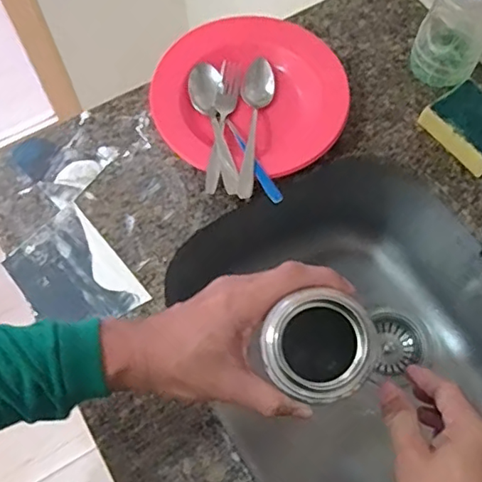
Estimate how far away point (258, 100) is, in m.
0.61
